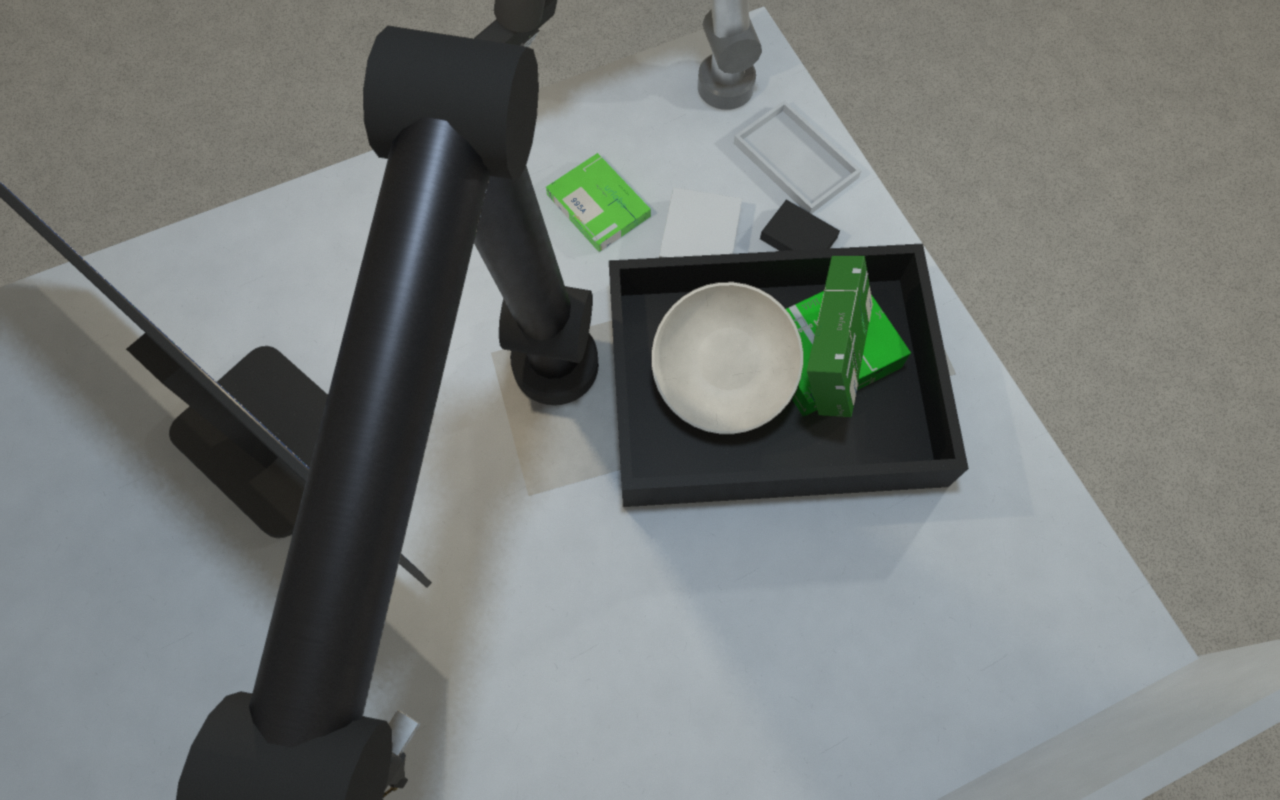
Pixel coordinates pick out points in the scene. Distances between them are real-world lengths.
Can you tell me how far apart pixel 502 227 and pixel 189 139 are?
1.95m

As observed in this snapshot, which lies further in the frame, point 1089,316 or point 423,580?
point 1089,316

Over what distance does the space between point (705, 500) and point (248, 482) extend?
0.56 m

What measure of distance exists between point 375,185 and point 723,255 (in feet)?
1.66

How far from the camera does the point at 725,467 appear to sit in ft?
3.76

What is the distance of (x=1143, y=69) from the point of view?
2.41 metres

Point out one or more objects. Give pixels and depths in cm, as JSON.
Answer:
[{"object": "monitor", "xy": [247, 382], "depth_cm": 117.9}]

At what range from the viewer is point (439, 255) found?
1.859ft

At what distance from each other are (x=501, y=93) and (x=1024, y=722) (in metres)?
0.89

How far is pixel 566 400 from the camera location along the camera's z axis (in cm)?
116.6

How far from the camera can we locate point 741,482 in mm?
1064

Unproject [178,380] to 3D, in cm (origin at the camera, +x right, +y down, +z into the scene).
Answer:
(-44.7, -1.9, 90.3)

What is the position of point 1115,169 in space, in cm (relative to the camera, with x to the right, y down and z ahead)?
(117.1, -56.7, 229.2)

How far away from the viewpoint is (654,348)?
44.50 inches

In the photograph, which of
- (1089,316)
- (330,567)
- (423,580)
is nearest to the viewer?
(330,567)

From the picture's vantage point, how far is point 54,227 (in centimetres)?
222.1

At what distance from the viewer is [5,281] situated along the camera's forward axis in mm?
2167

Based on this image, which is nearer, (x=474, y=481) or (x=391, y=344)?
(x=391, y=344)
